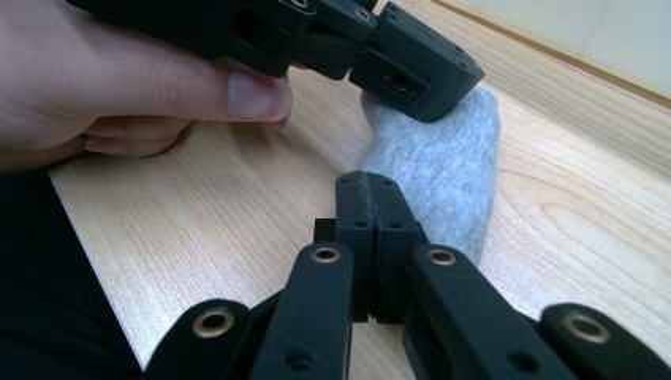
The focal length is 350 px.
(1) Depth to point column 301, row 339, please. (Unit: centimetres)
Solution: Approximately 5 centimetres.
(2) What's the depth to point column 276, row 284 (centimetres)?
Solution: Approximately 12 centimetres.
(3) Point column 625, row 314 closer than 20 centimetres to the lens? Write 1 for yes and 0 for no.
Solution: 1
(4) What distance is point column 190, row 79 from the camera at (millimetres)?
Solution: Approximately 94 millimetres.
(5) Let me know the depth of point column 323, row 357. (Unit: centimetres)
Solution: Approximately 5 centimetres.
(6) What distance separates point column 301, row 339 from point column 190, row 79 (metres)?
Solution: Approximately 0.08 metres.
